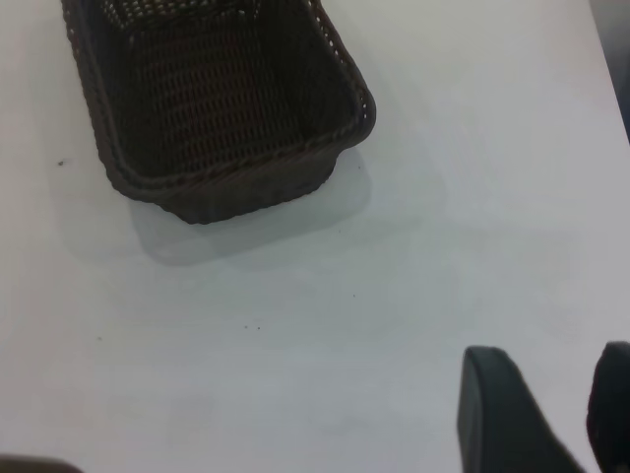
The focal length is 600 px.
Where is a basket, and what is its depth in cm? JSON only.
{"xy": [226, 103], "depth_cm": 54.8}
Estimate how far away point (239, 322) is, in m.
0.460
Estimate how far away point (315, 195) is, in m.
0.523
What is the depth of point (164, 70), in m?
0.563
